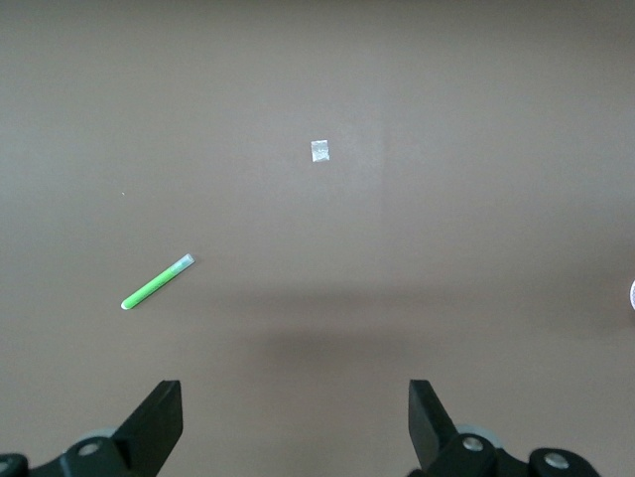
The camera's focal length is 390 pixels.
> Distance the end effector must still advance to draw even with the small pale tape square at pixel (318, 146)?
Looks like 41.3 cm.
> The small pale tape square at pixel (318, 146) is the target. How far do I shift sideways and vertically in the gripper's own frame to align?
The gripper should go 0.7 cm right and 16.7 cm up.
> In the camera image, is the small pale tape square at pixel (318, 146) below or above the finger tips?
The small pale tape square at pixel (318, 146) appears above the finger tips in the camera image.
